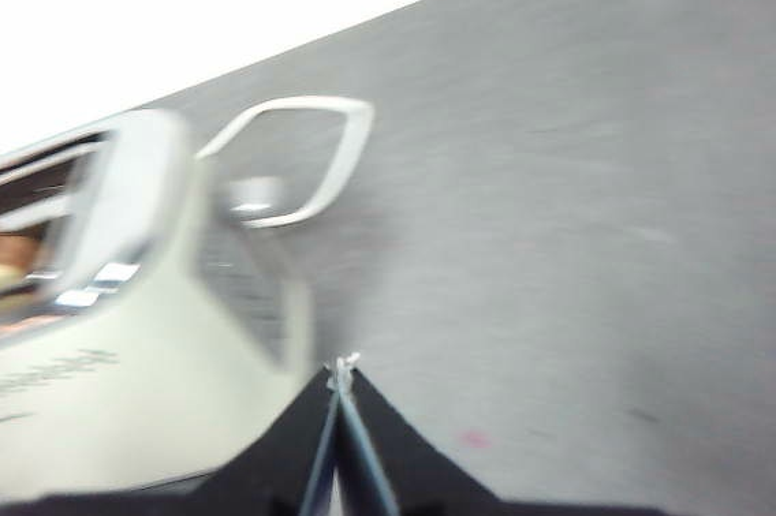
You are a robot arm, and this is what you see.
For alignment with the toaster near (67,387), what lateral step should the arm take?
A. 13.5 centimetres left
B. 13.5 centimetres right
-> A. 13.5 centimetres left
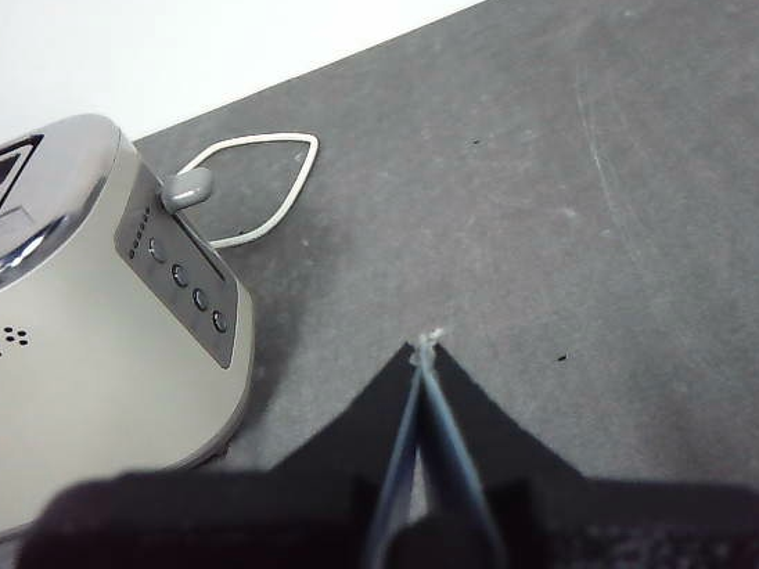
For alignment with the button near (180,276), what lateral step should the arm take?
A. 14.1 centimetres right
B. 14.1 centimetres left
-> B. 14.1 centimetres left
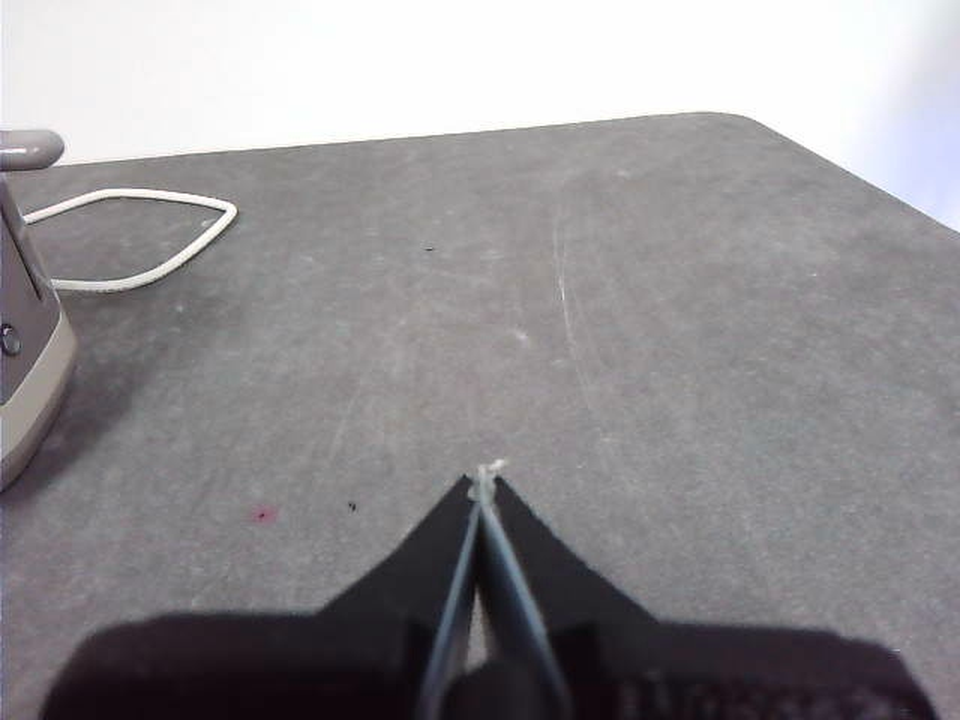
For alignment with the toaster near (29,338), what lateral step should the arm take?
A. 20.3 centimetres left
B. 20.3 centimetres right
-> A. 20.3 centimetres left
